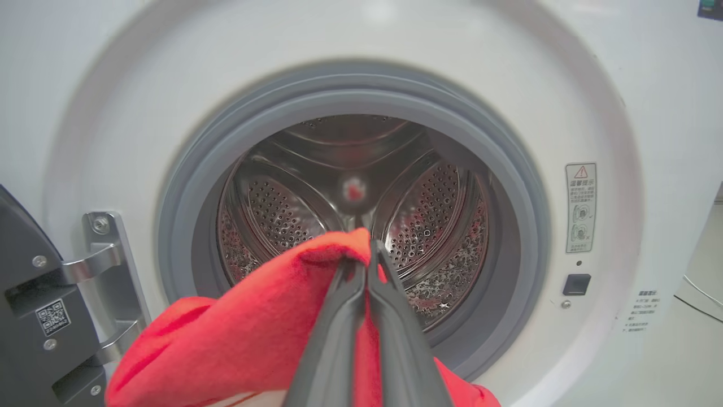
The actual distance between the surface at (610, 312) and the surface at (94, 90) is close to 43.0 cm.
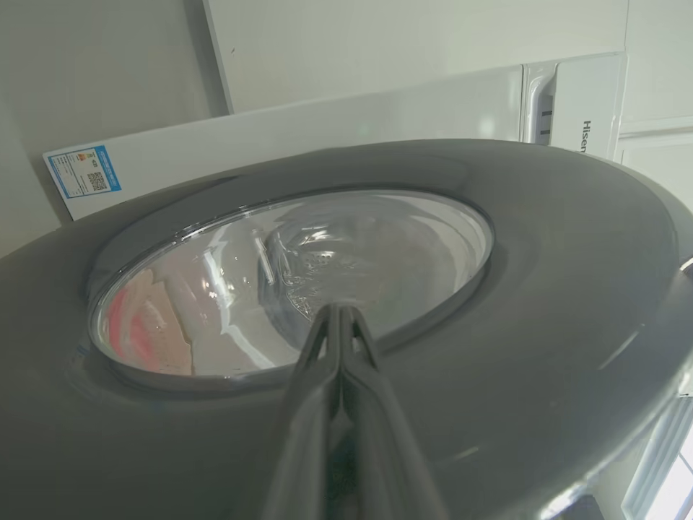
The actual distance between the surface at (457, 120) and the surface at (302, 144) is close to 17.2 cm.
